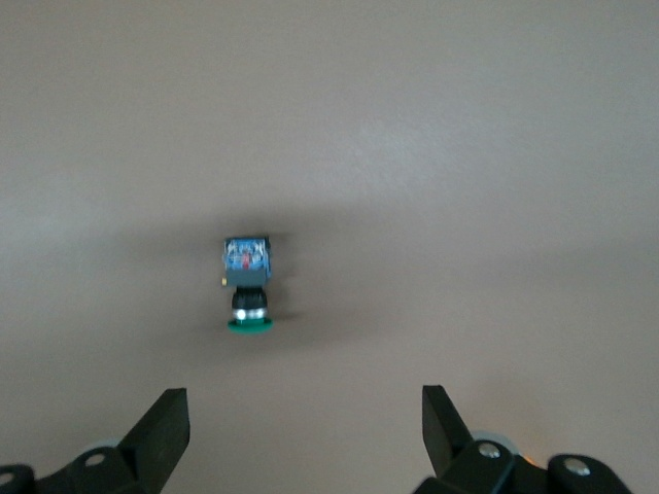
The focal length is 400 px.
Find the depth of the spot at (473, 134).
a) 13 in
b) 1 in
c) 3 in
d) 6 in
a) 13 in
Depth to the spot at (545, 479), please.
a) 1 in
b) 7 in
c) 4 in
d) 2 in
c) 4 in
What's the range from the camera to the spot at (129, 210)?
a) 21 in
b) 9 in
c) 14 in
c) 14 in
